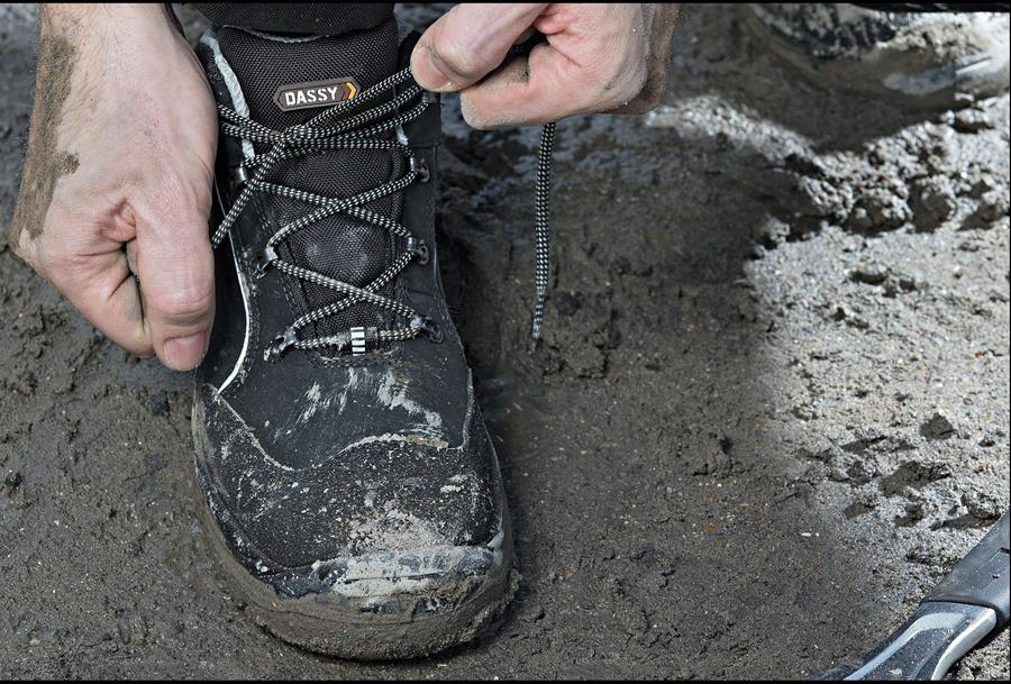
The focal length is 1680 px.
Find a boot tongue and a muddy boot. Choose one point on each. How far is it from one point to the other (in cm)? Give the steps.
Boot tongue: pixel (330, 172), depth ≈ 61.7 cm
Muddy boot: pixel (342, 361), depth ≈ 60.0 cm
Offset in the image plane ≈ 7.0 cm
Depth offset = 61.7 − 60.0 = 1.7 cm
Total distance = √(offset in the image plane² + depth offset²) = √(7.0² + 1.7²) = 7.2 cm
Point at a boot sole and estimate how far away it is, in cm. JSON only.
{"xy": [379, 596], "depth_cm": 54.4}
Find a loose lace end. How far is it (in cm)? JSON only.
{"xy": [542, 225], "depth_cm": 67.1}
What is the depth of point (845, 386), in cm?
68.0
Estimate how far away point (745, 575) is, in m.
0.600
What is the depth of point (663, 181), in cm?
76.5
